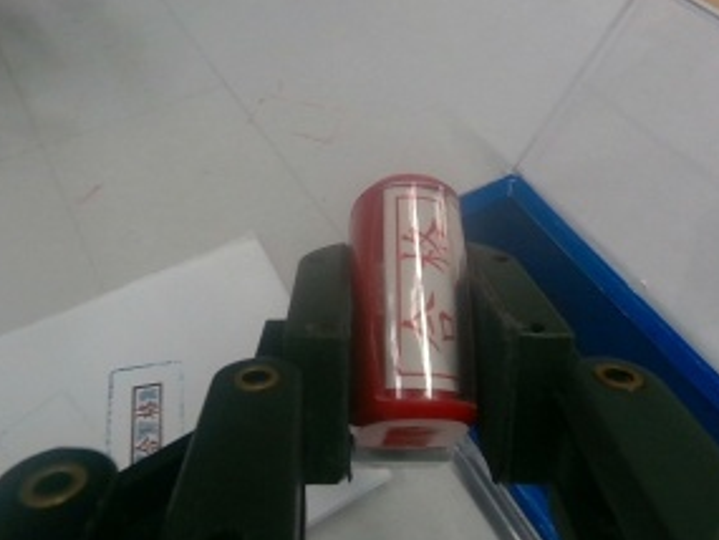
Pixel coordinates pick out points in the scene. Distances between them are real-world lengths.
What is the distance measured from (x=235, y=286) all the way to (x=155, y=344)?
0.035m

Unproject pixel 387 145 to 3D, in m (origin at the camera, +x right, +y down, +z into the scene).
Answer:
(0.013, -0.059, 0.259)

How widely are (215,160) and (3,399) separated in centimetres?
12.7

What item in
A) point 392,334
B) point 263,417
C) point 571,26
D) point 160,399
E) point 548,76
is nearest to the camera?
point 263,417

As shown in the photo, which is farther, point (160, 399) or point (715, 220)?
point (715, 220)

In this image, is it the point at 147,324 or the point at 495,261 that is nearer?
the point at 495,261

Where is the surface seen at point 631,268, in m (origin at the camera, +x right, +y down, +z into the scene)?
(0.111, -0.001, 0.225)

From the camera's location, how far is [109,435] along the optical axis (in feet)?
0.565

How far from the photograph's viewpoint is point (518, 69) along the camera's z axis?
11.71 inches

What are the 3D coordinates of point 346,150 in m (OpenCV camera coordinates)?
(-0.006, -0.056, 0.255)

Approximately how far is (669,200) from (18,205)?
28.3cm

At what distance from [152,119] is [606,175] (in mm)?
216

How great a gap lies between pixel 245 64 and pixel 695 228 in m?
0.231

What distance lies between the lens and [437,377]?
8.4cm

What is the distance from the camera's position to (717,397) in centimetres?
17.4

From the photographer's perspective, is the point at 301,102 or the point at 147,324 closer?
the point at 147,324

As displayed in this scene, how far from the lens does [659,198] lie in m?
0.246

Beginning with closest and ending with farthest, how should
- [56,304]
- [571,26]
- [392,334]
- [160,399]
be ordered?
[392,334] < [160,399] < [56,304] < [571,26]

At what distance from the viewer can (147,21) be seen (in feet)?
1.007

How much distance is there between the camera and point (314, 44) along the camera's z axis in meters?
0.302

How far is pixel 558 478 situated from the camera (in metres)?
0.075

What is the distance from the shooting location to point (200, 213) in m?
0.230

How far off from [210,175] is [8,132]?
3.97 inches
